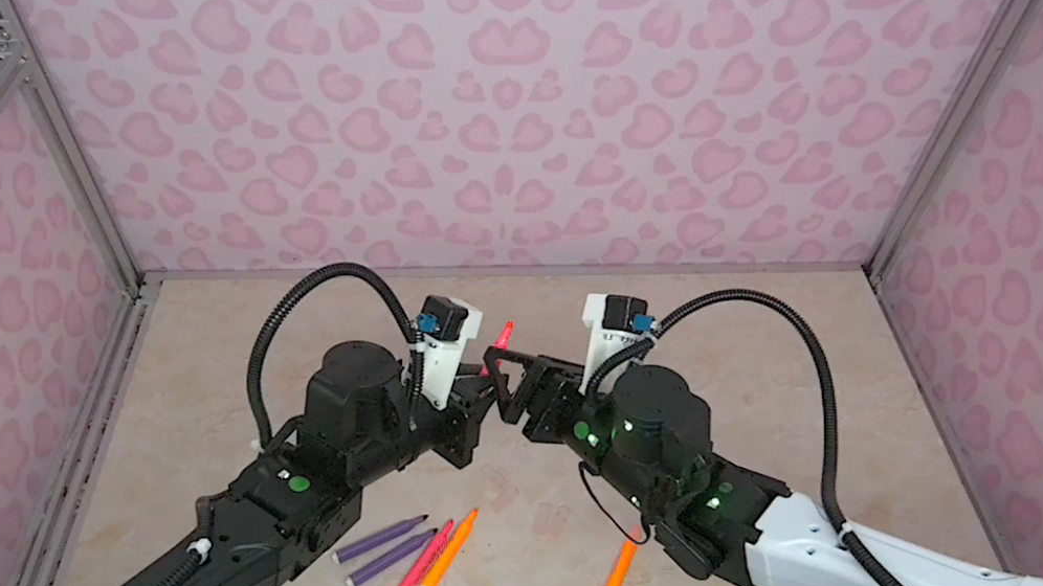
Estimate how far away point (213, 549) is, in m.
0.52
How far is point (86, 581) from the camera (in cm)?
92.7
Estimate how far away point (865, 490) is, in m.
1.00
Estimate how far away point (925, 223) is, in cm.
115.1
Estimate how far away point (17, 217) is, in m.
0.99
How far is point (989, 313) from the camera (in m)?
1.03
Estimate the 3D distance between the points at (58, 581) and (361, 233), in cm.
62.3
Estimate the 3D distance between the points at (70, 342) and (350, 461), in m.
0.70
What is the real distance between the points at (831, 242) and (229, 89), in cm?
93.0
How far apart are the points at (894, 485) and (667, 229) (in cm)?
48.0
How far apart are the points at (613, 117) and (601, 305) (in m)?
0.47
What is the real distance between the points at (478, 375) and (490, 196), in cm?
48.3
